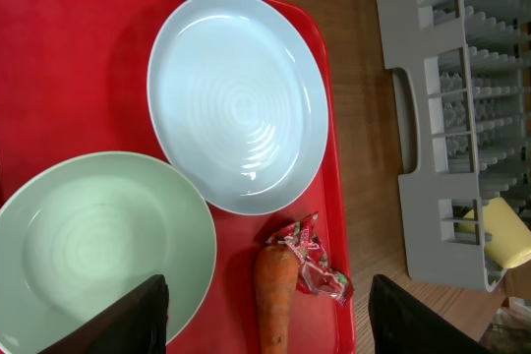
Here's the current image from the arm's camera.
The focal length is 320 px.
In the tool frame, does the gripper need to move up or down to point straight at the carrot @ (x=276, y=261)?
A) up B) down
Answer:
B
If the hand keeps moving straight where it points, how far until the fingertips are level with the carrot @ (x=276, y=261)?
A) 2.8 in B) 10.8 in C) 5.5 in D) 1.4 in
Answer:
C
